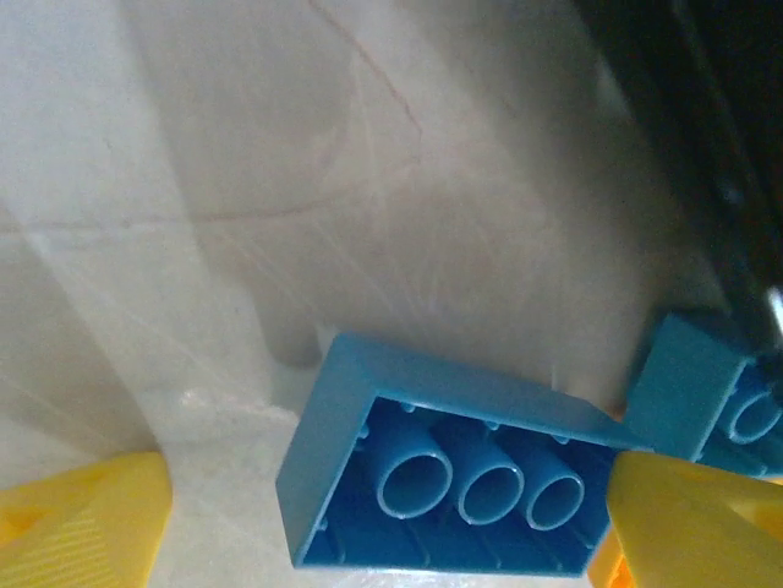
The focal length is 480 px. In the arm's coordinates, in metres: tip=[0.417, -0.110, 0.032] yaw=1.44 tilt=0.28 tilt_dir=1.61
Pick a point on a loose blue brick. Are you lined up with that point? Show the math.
Loose blue brick: at (453, 478)
Where the gripper would land: (388, 477)
Offset right in the image ≈ 0.009 m
Offset up in the image ≈ 0.005 m
Image right, in the arm's axes = (cos(yaw), sin(yaw)) = (cos(1.44), sin(1.44)) = (0.130, 0.991)
Image up, in the arm's axes = (-sin(yaw), cos(yaw)) = (-0.991, 0.130)
Move = offset right * image right + offset up * image up = 0.009 * (0.130, 0.991) + 0.005 * (-0.991, 0.130) = (-0.004, 0.010) m
Goal = tip + move = (0.417, -0.110) + (-0.004, 0.010) = (0.413, -0.100) m
Distance to move = sqrt((-0.004)^2 + 0.010^2) = 0.011 m
Lined up (within 0.02 m)? 0.011 < 0.02, so yes
